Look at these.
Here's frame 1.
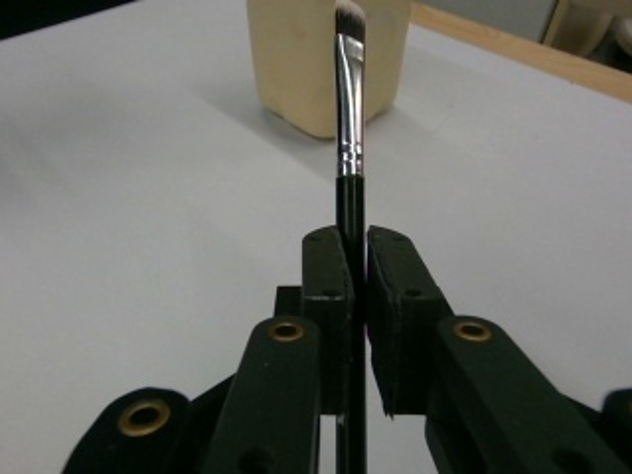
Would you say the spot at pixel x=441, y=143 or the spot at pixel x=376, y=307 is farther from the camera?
the spot at pixel x=441, y=143
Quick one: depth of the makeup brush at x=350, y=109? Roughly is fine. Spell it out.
nine centimetres
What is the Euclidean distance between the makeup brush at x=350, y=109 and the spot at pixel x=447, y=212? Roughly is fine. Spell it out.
seventeen centimetres
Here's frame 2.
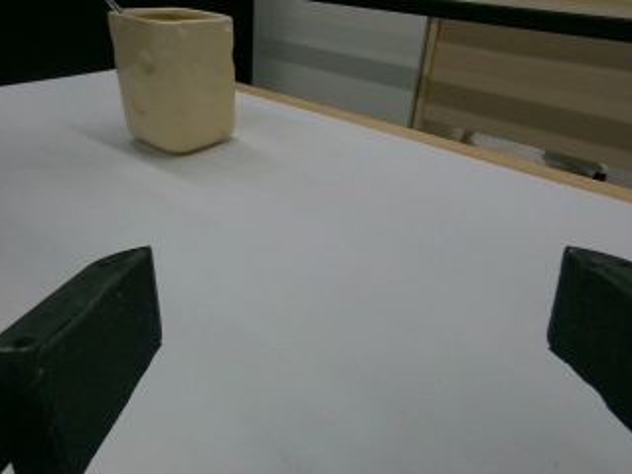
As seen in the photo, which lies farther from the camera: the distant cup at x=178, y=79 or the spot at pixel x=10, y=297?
the distant cup at x=178, y=79
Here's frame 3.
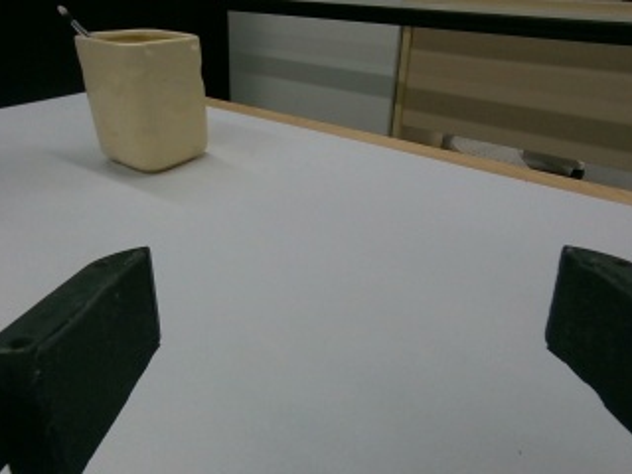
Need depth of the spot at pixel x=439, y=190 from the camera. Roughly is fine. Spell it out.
thirty-seven centimetres
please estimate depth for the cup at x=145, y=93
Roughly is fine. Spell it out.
thirty-four centimetres
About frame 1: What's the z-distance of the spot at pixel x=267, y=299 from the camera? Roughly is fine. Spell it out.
twenty-one centimetres
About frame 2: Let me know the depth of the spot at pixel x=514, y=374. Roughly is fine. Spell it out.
nineteen centimetres
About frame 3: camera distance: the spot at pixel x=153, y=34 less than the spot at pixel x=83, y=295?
nope
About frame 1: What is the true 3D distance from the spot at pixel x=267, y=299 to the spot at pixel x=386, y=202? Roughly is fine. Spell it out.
nine centimetres
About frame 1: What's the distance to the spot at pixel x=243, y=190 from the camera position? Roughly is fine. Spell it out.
twenty-six centimetres
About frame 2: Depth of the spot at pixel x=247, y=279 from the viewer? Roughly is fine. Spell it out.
twenty-four centimetres
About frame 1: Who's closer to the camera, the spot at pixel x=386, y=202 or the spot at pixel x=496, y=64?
the spot at pixel x=386, y=202
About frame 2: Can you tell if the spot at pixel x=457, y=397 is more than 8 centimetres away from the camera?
yep
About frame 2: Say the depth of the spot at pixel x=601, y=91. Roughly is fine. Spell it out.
one hundred nineteen centimetres
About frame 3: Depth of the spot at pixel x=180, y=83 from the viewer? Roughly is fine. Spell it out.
thirty-seven centimetres
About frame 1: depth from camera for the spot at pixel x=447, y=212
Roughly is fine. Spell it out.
twenty-four centimetres
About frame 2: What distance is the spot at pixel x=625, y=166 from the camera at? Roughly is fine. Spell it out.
one hundred twenty-four centimetres
